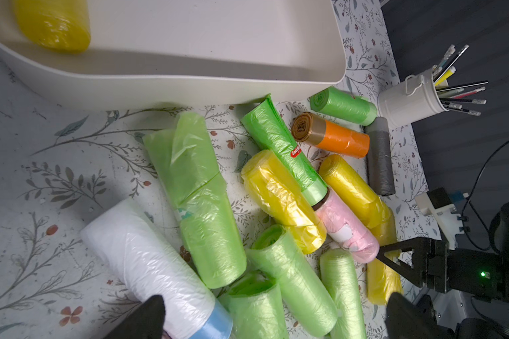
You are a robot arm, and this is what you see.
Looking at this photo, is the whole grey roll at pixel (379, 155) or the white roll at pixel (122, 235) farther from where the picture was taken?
the whole grey roll
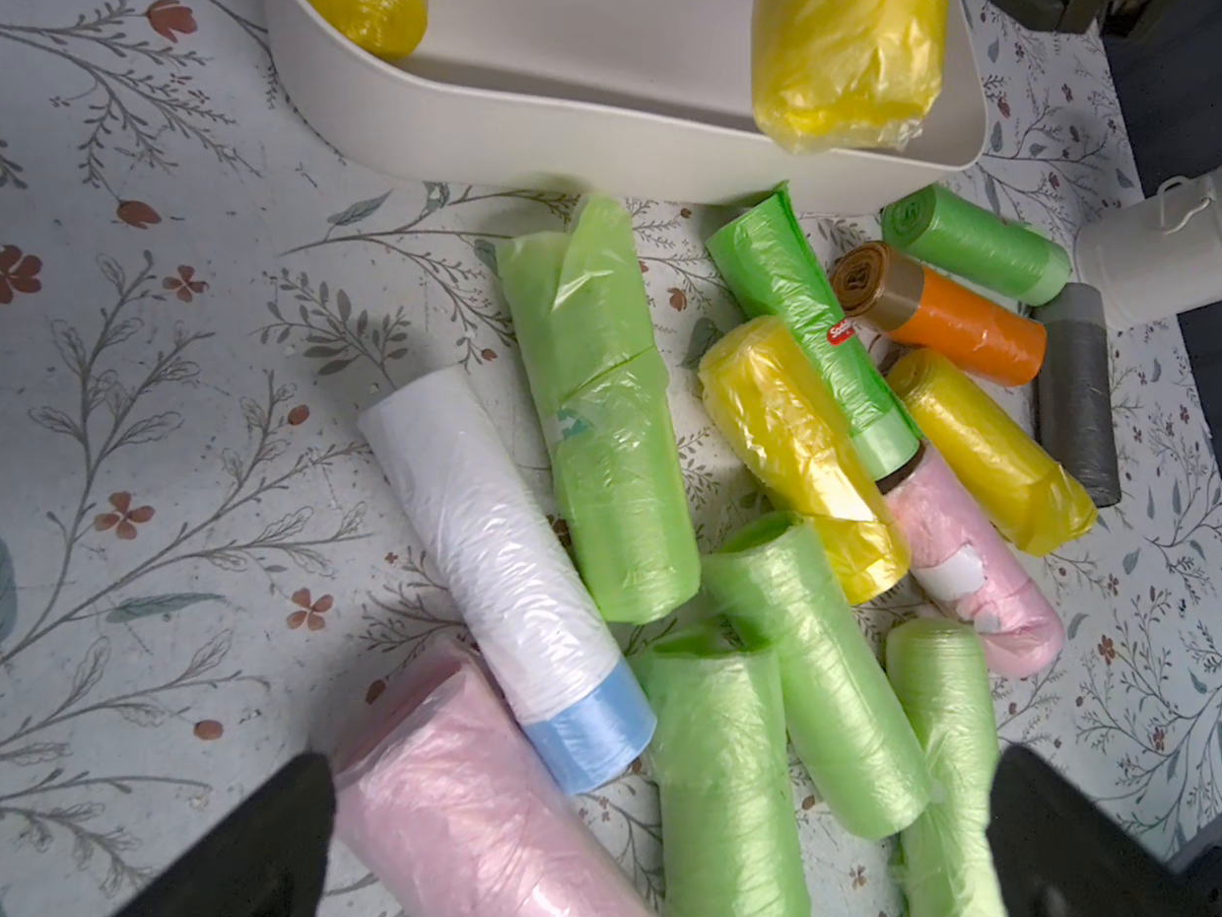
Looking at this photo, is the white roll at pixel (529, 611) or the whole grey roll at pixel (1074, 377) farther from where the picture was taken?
the whole grey roll
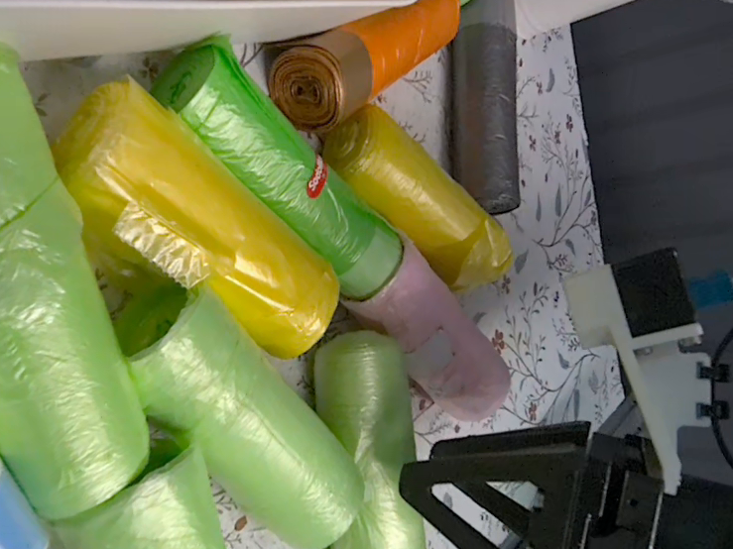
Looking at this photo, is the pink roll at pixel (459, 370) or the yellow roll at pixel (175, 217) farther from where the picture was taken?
the pink roll
